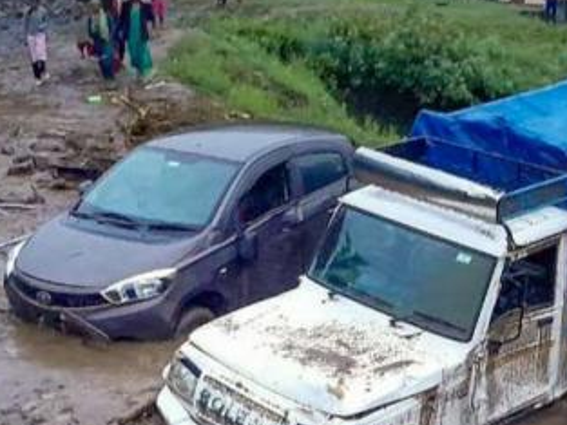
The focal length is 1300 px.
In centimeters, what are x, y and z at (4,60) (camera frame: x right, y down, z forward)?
(-489, -267, 2311)

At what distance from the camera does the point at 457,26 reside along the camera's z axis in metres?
27.1

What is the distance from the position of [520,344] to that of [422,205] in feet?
3.92

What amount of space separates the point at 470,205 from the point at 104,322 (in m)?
3.07

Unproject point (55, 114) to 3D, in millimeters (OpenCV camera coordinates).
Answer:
(-3250, -1393, 18730)

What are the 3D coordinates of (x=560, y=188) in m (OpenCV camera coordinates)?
(2.00, -0.17, 9.27)

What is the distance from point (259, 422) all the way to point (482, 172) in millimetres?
3592

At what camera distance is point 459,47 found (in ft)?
75.5

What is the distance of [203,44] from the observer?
72.7 ft

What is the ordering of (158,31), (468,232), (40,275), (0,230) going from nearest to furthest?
(468,232) → (40,275) → (0,230) → (158,31)

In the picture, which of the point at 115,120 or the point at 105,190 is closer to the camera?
the point at 105,190

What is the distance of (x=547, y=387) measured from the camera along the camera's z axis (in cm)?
935

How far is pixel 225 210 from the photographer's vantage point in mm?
10573

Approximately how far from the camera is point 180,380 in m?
8.27

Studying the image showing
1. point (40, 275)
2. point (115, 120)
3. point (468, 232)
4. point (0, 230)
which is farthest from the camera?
point (115, 120)

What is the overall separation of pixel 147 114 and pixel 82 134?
904mm

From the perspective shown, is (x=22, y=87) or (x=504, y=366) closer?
(x=504, y=366)

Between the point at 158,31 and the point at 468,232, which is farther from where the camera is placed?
the point at 158,31

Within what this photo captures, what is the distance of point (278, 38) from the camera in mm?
23699

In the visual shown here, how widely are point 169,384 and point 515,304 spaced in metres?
2.37

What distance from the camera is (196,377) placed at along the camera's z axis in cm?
810

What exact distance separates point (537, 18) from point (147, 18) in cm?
1302

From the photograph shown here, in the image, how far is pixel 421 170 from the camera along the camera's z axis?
9.17 meters
